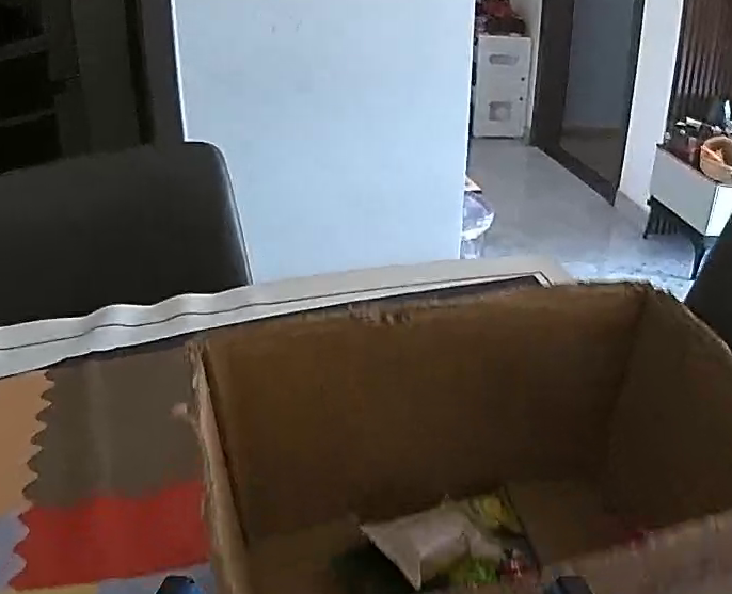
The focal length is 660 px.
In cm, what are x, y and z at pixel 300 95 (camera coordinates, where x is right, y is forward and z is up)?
(-13.1, 128.4, 41.2)

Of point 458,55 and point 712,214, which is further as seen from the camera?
point 712,214

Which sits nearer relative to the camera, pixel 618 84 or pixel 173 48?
pixel 173 48

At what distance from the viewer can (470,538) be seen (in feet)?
1.07

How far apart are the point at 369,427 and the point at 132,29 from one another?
3.849ft

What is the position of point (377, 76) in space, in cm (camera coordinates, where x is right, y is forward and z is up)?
(2.2, 129.7, 45.7)

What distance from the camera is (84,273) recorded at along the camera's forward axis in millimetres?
674

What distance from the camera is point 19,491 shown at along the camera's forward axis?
394mm

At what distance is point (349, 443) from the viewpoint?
0.32 m

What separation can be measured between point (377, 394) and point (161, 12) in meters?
1.09

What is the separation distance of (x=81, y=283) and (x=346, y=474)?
46.7 cm

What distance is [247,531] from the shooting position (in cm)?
34.1

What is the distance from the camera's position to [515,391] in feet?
1.09

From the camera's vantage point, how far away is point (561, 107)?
3.47 metres

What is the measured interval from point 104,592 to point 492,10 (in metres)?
3.67

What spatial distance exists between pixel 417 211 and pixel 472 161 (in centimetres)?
189.8

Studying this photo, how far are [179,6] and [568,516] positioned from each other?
1142 millimetres

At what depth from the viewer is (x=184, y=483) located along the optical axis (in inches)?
15.89

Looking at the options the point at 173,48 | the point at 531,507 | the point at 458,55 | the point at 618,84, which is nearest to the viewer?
the point at 531,507

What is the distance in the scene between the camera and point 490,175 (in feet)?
10.10

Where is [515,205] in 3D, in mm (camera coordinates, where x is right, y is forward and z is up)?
(637, 2760, 407)

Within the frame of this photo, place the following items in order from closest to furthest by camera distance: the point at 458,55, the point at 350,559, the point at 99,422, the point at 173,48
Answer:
the point at 350,559
the point at 99,422
the point at 173,48
the point at 458,55

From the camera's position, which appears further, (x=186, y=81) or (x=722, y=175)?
(x=722, y=175)
